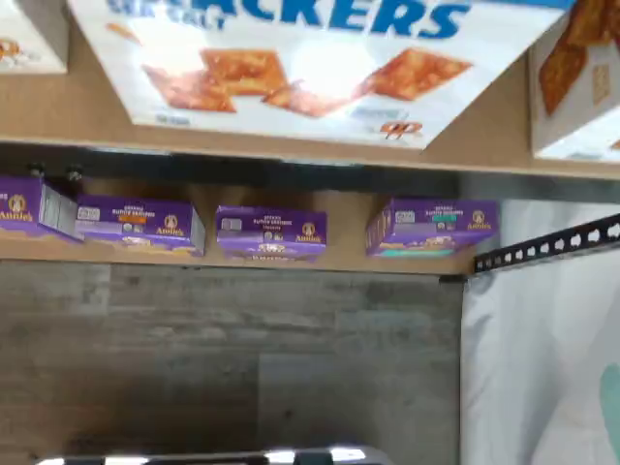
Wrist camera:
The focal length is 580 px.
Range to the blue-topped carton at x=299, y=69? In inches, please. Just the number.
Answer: 8.0
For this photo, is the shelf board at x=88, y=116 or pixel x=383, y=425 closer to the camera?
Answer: shelf board at x=88, y=116
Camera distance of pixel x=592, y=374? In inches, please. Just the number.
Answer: 29.7
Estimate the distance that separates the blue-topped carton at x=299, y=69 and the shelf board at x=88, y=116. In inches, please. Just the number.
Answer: 4.9
